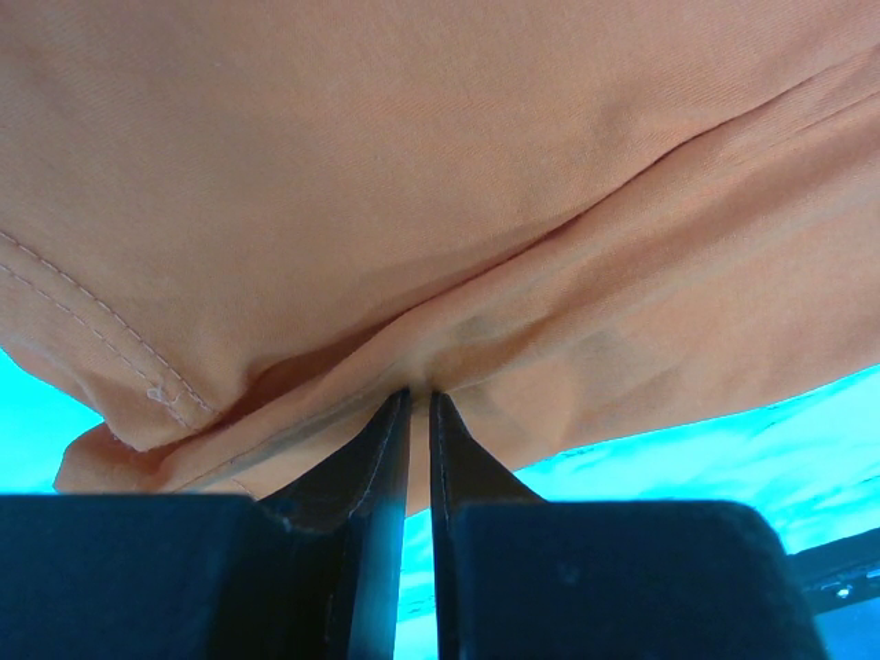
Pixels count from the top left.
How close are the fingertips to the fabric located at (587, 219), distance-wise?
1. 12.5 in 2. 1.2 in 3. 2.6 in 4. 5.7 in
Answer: 3
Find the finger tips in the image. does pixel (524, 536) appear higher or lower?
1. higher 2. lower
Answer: 2
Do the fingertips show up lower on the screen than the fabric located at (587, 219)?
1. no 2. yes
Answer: 2
